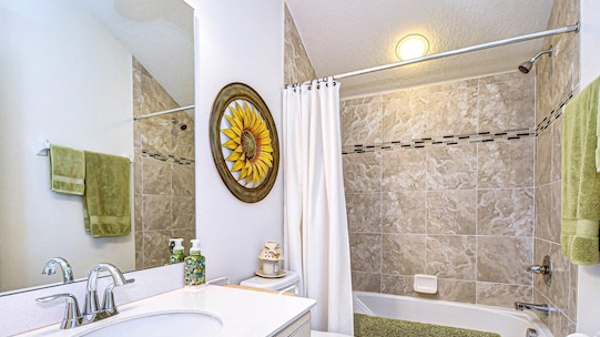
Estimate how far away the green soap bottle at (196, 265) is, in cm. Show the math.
Edge pixels: (195, 239), (194, 286)
True size ≈ 20.2 cm
Size in pixels = sqrt((195 - 194)^2 + (286 - 239)^2) = 47 px
Focal length ≈ 300 px
Distance from the camera = focal length * true size / size in pixels = 300 * 20.2 / 47 = 128.9 cm
